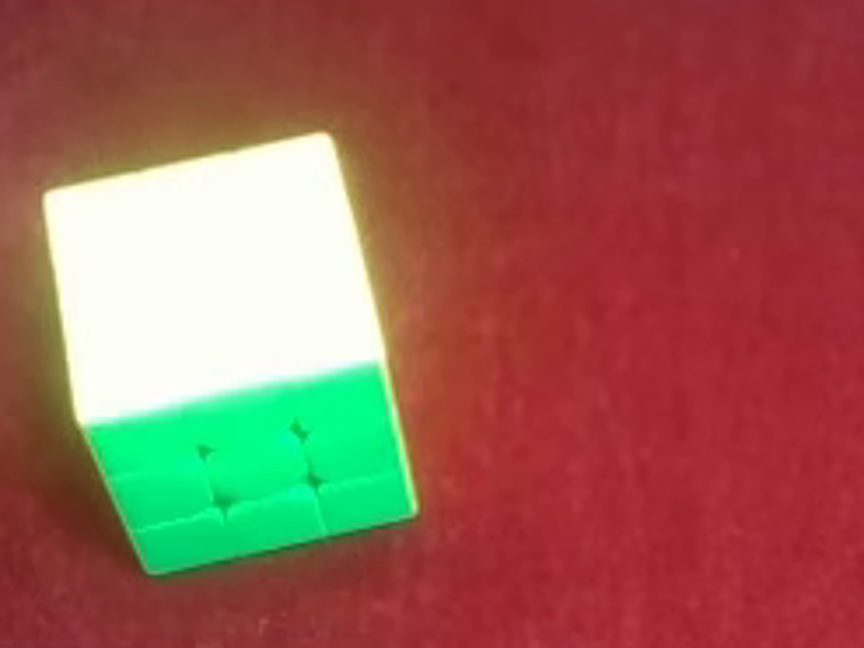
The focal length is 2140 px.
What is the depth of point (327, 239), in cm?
39.5
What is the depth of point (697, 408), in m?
0.440
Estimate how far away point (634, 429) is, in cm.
43.8
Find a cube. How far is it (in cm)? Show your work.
Pixel: (225, 348)
Opposite edges: (183, 161), (265, 548)
Span in the image = sqrt((265 - 183)^2 + (548 - 161)^2) = 396 px
Actual span ≈ 7.5 cm
Depth = focal length * actual span / span in the image = 2140 * 7.5 / 396 = 40.5 cm
